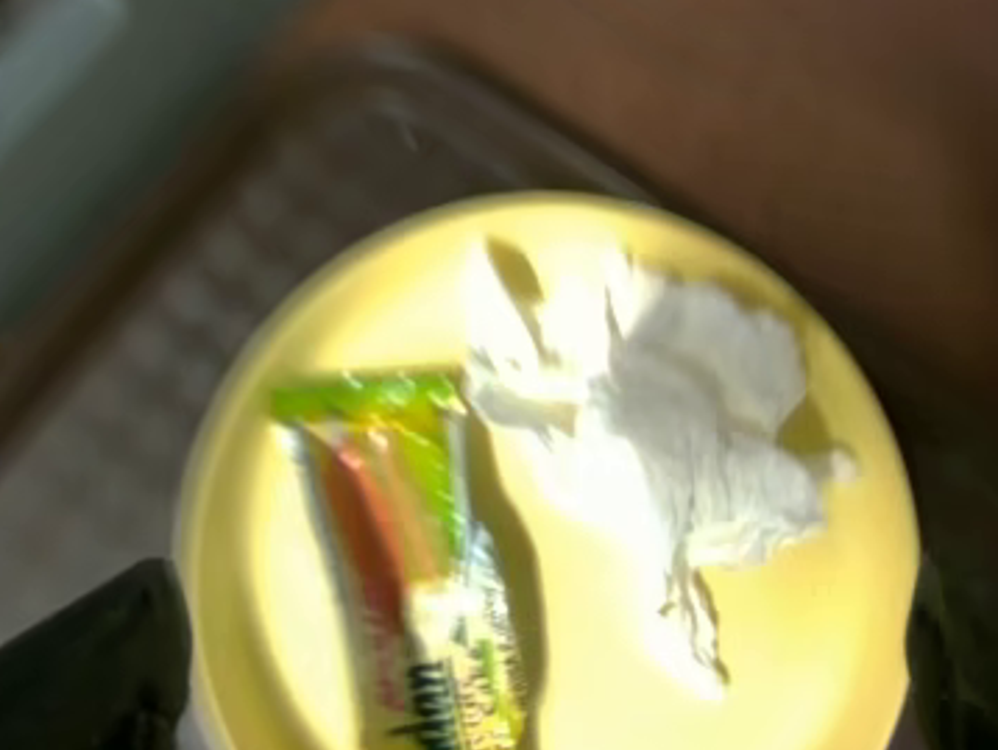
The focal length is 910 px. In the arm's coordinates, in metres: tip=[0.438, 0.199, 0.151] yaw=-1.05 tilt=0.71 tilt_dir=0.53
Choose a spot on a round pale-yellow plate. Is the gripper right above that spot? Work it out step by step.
Round pale-yellow plate: pixel (639, 745)
Spot straight below the gripper: (536, 596)
Gap right in the image ≈ 0.027 m
Gap up in the image ≈ -0.036 m
Image right, in the arm's axes = (cos(yaw), sin(yaw)) = (cos(-1.05), sin(-1.05)) = (0.498, -0.867)
Image up, in the arm's axes = (-sin(yaw), cos(yaw)) = (0.867, 0.498)
Move = gap right × image right + gap up × image up = 0.027 × (0.498, -0.867) + (-0.036) × (0.867, 0.498) = (-0.018, -0.041) m
Target = tip + move = (0.438, 0.199) + (-0.018, -0.041) = (0.420, 0.158) m
Length of the move = √((-0.018)² + (-0.041)²) = 0.045 m
Lined up (within 0.02 m)? 0.045 ≥ 0.02, so no
